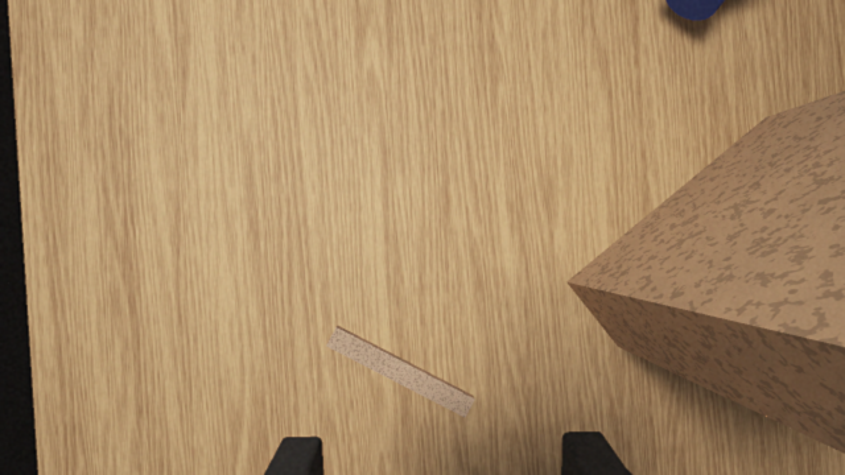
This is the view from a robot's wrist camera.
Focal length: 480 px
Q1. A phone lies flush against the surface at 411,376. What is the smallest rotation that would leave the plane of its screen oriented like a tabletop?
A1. approximately 1°

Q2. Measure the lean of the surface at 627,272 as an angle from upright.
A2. approximately 0°

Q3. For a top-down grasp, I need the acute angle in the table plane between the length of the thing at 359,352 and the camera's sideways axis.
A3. approximately 28°

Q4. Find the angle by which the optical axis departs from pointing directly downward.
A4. approximately 3°

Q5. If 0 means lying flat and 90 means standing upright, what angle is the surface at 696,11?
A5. approximately 90°

